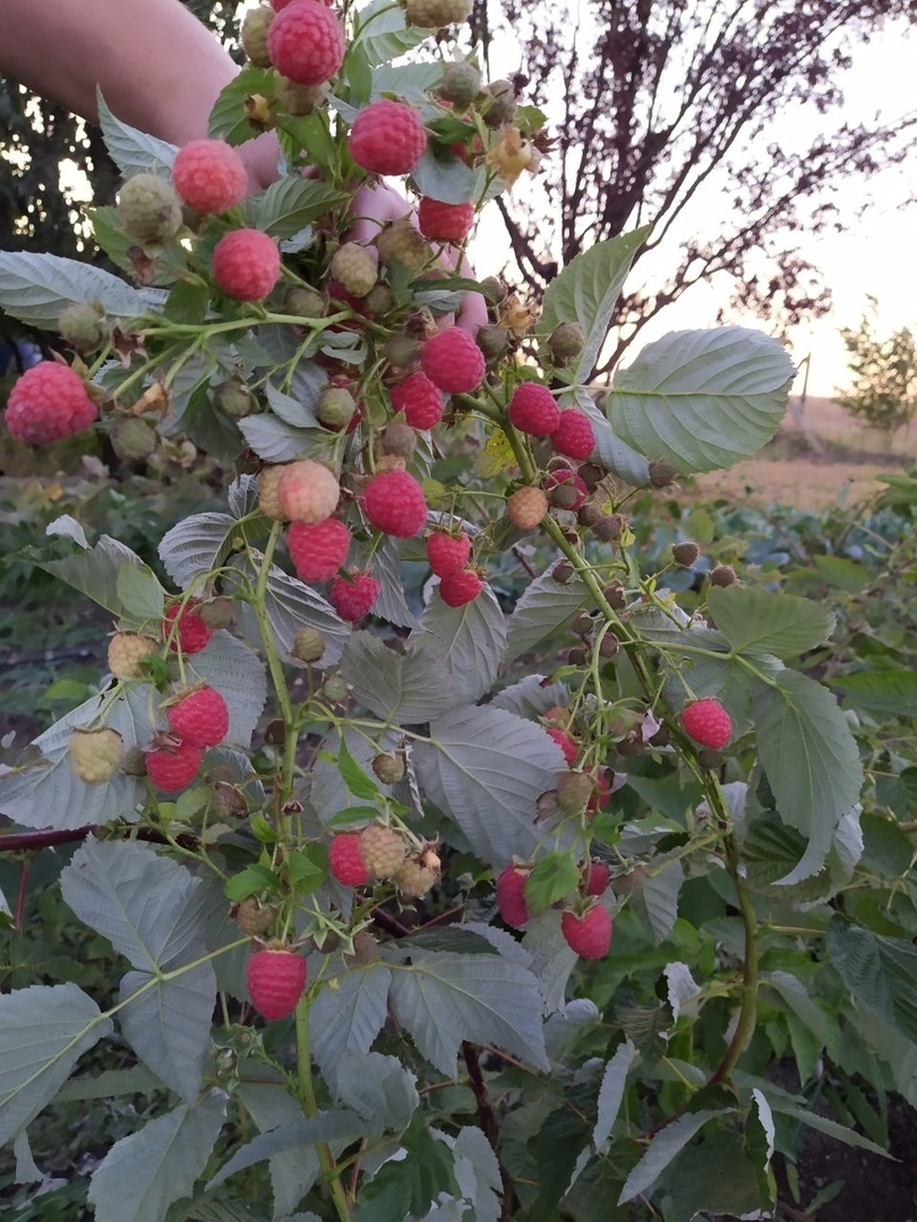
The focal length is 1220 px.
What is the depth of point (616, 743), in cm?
43.1
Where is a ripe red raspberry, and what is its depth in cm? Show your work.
Pixel: (387, 137)
Edge pixels: (348, 147), (426, 128)
Size in pixels = √((426 - 348)² + (147 - 128)²) = 80 px
Physical size ≈ 2.2 cm
Distance = focal length × physical size / size in pixels = 1220 × 2.2 / 80 = 33.5 cm
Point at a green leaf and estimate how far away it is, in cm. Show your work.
Pixel: (806, 762)
Edge pixels: (791, 671), (821, 867)
Size in pixels = √((821 - 791)² + (867 - 671)²) = 198 px
Physical size ≈ 6.9 cm
Distance = focal length × physical size / size in pixels = 1220 × 6.9 / 198 = 42.5 cm
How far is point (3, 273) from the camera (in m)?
0.357
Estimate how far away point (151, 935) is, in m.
0.422
